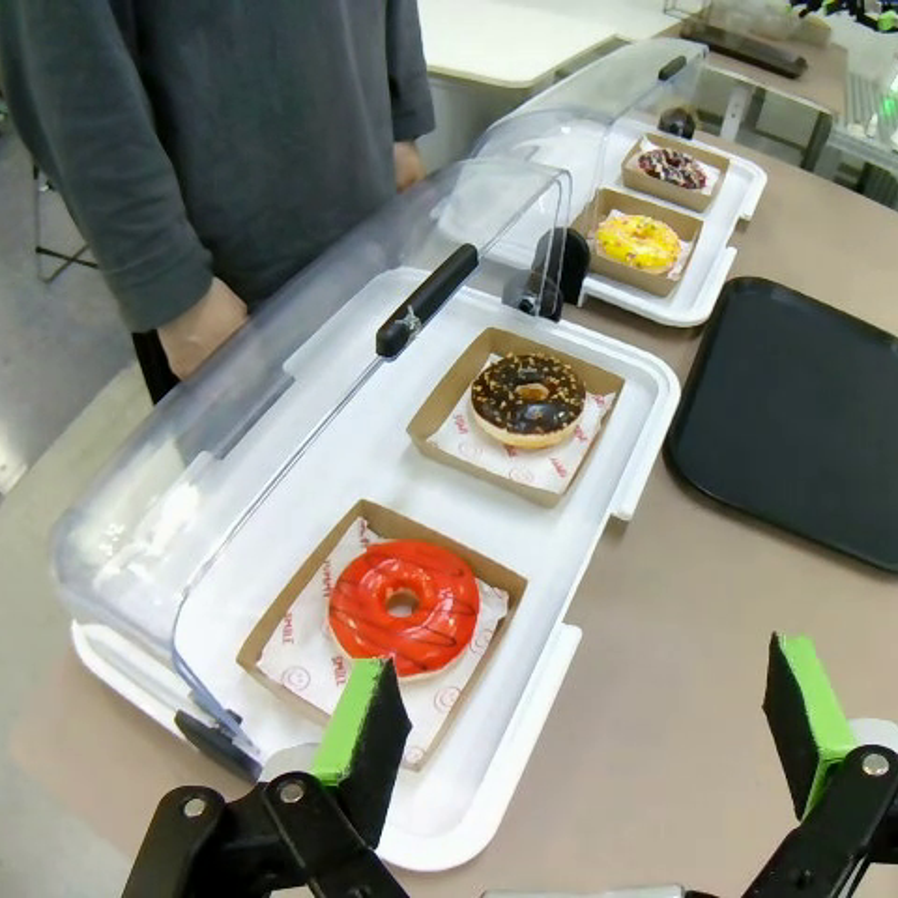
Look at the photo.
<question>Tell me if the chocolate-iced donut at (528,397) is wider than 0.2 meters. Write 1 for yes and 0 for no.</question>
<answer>0</answer>
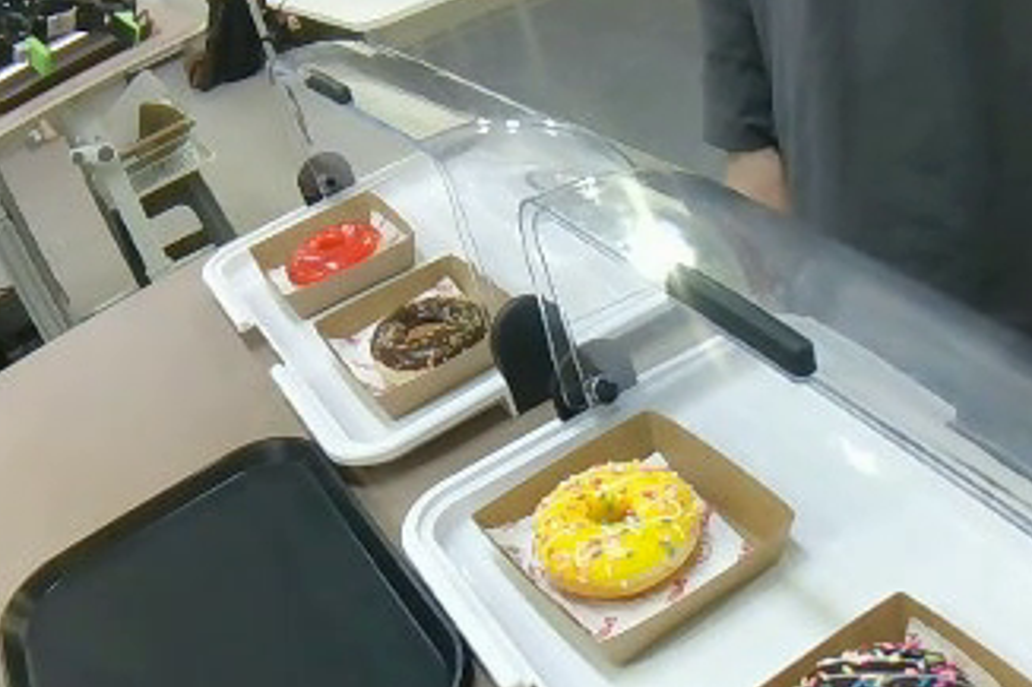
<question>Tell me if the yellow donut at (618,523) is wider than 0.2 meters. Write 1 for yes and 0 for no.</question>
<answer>0</answer>
